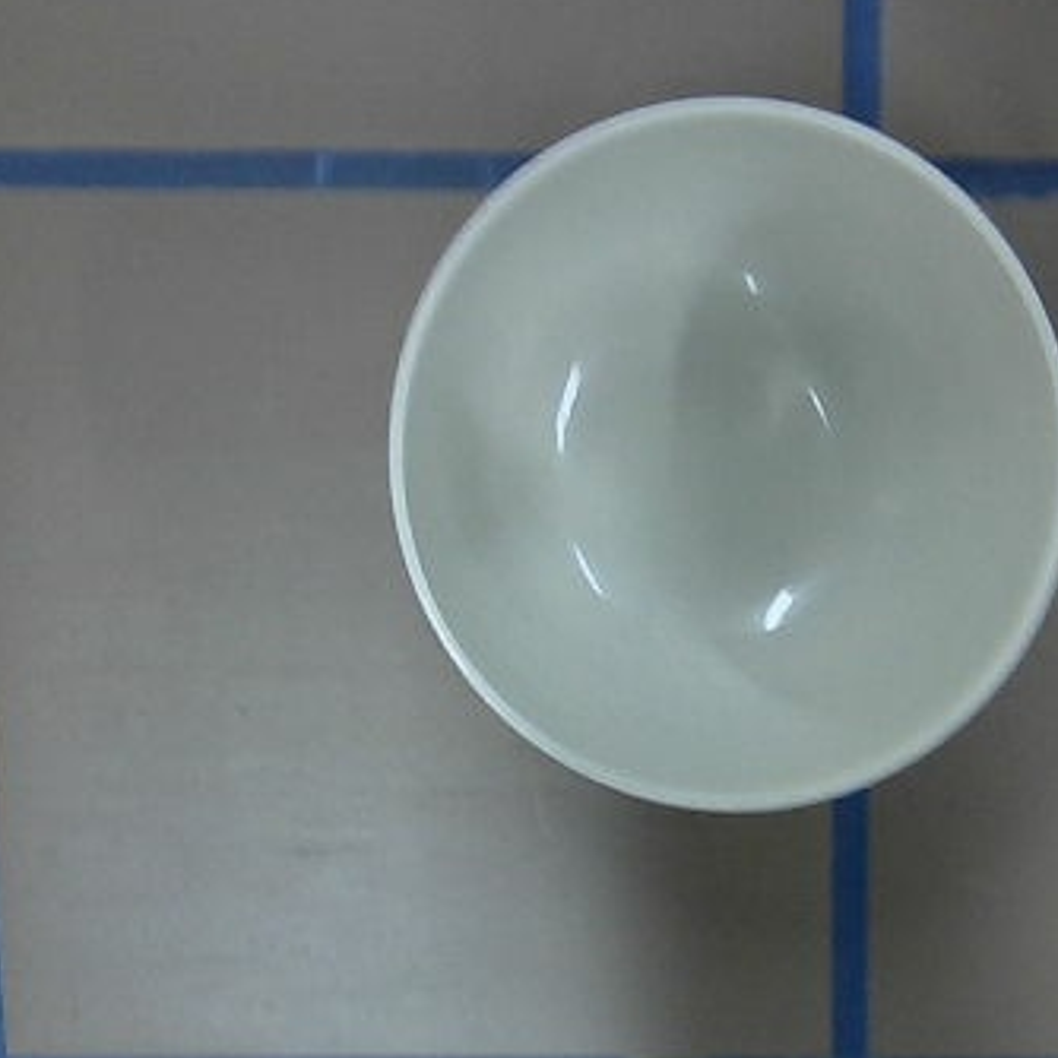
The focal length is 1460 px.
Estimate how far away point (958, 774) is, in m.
0.39
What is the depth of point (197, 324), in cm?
36.8
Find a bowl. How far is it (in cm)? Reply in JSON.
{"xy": [736, 435], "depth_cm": 37.4}
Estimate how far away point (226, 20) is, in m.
0.36
